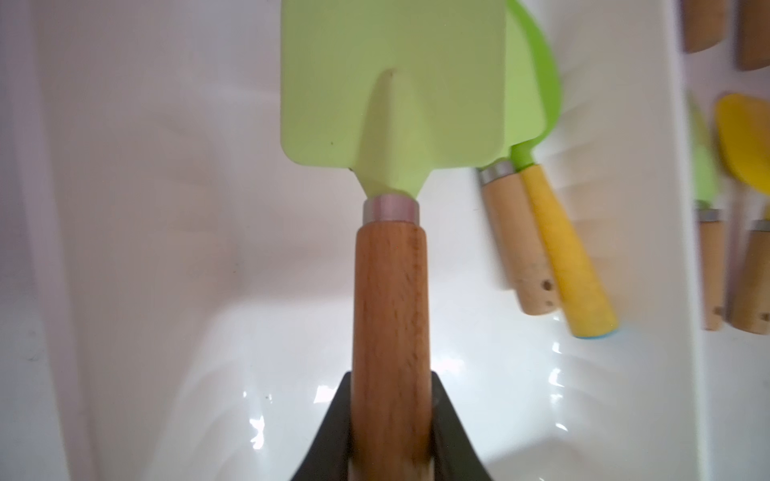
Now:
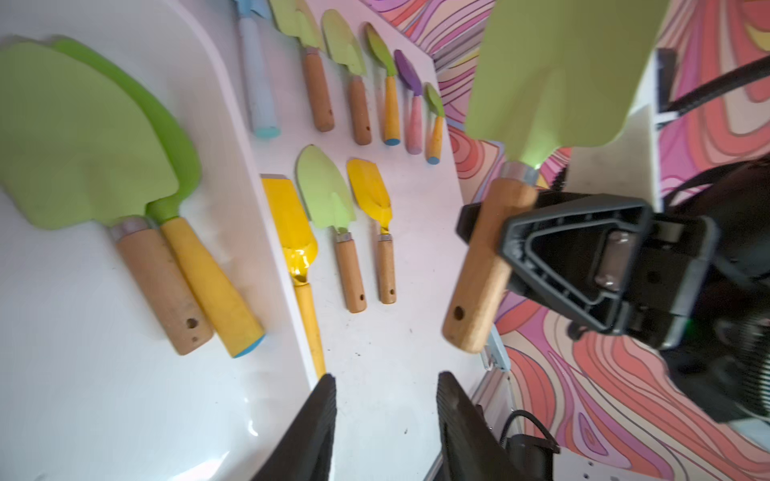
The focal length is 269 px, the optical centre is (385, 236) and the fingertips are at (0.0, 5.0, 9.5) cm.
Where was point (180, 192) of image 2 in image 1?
[544, 134]
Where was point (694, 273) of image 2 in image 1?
out of view
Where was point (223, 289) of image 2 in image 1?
[580, 255]
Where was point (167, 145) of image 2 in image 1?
[539, 79]
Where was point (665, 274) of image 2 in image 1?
out of view
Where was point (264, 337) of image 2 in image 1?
[620, 327]
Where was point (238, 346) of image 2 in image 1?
[593, 327]
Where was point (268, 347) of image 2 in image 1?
[614, 340]
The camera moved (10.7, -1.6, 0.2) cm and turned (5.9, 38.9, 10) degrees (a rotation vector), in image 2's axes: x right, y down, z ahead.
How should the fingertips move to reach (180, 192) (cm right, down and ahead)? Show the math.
In image 1: (544, 134)
Lens distortion: small
With the camera's turn undone = (544, 134) rotated by (-5.9, -38.9, -10) degrees = (330, 168)
Disparity in x = 330 - 180 = 150 px
Pixels from centre = 330 - 385 = -55 px
Depth = (focal length * move right - pixels from centre * move ahead) / disparity = (269 * 10.7 - (-55) * 0.2) / 150 = (2878.3 - (-11)) / 150 = 2889.3 / 150 = 19.3 cm
Right of the camera ≈ -14.8 cm
Down from the camera ≈ -3.0 cm
From the fingertips = (right, down, depth) - fingertips = (-14.8, -3.0, 19.3) - (0.0, 5.0, 9.5) = (-14.8, -8.0, 9.8) cm
Would the fingertips close on that exact spot? no
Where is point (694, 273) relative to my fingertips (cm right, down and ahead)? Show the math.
In image 1: out of view, so can't triangulate
Depth ≈ 13.4 cm
Right of the camera ≈ 15.5 cm
Down from the camera ≈ 1.7 cm
From the fingertips = (right, down, depth) - fingertips = (15.5, 1.7, 13.4) - (0.0, 5.0, 9.5) = (15.5, -3.3, 3.9) cm
Would the fingertips close on that exact spot? no
